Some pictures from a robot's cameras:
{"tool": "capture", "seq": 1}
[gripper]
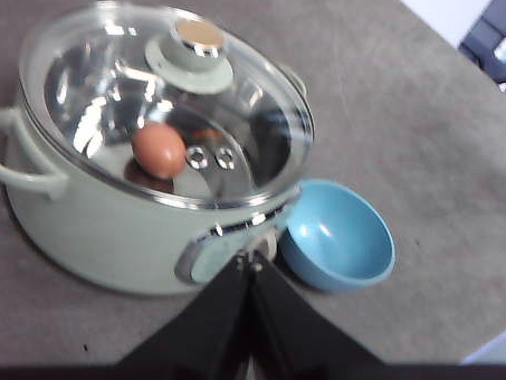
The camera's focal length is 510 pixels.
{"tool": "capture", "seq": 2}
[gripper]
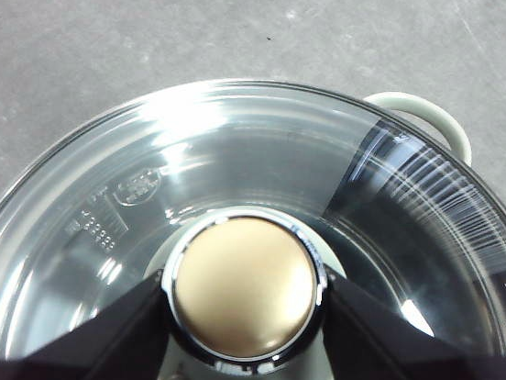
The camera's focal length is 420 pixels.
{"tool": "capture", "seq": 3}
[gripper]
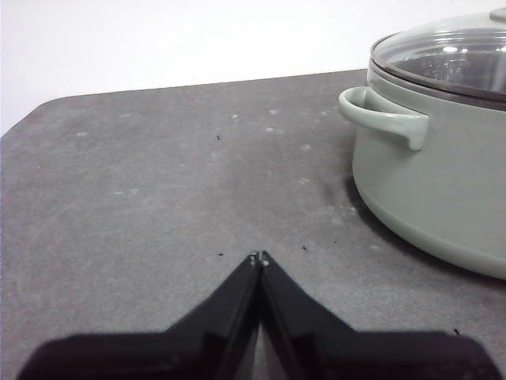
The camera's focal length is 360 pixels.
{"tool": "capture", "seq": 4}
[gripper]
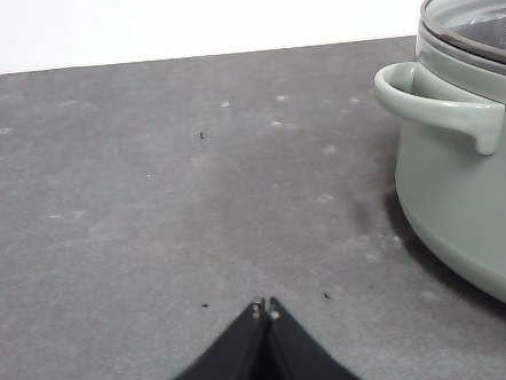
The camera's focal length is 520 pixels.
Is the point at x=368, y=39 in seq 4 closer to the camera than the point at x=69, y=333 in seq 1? No.
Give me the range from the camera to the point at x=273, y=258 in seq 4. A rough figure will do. 34 cm.
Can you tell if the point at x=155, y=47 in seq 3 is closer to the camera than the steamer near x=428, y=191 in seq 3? No.
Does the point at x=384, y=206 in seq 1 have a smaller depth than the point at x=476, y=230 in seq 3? No.
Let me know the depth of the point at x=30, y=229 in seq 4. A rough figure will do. 39 cm.
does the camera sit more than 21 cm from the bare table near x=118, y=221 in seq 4 Yes.
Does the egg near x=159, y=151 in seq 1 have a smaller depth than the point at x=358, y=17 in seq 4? Yes.
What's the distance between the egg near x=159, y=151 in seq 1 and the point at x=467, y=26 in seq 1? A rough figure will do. 155 cm.
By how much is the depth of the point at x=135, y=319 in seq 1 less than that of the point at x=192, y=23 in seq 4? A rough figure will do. 33 cm.
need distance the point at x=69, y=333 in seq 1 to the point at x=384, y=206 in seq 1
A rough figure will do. 39 cm.
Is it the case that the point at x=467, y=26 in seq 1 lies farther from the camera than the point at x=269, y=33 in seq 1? Yes.
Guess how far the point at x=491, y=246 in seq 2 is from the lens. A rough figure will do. 19 cm.
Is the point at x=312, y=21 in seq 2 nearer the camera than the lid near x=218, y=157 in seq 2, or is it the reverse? The lid near x=218, y=157 in seq 2.
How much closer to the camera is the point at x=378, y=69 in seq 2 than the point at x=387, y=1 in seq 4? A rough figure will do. 36 cm.
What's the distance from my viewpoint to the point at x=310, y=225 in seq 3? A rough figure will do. 34 cm.
